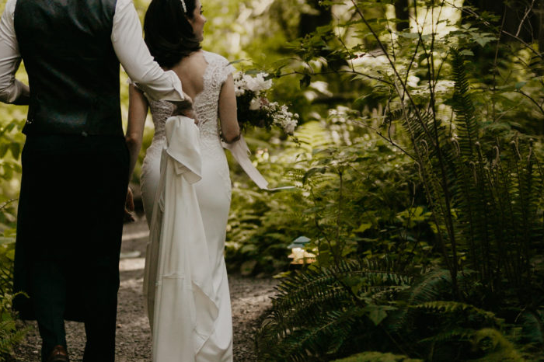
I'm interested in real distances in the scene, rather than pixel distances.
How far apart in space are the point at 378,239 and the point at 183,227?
58.6 inches

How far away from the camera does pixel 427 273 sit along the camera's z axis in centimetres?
422

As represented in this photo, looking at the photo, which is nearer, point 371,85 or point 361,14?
point 361,14

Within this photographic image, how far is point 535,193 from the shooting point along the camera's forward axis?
14.2ft

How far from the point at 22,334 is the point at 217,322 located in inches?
42.5

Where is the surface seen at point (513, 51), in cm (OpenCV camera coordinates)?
(152, -83, 510)

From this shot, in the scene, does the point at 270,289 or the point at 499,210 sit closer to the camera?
the point at 499,210

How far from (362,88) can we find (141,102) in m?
7.17

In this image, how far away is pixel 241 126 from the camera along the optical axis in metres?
5.29

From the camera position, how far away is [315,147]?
7.76 m

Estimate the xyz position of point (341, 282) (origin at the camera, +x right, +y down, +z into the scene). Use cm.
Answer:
(33, 50, 395)

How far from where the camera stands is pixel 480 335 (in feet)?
9.94

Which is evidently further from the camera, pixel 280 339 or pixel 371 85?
pixel 371 85

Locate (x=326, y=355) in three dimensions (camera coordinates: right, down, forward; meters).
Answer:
(0.29, 0.96, 4.46)

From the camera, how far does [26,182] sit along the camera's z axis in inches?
157

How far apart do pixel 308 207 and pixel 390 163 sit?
68 centimetres

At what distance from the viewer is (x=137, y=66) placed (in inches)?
156

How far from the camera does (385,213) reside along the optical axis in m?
5.79

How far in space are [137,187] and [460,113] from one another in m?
12.5

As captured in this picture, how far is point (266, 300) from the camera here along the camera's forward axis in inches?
267

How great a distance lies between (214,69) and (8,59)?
1.24 m
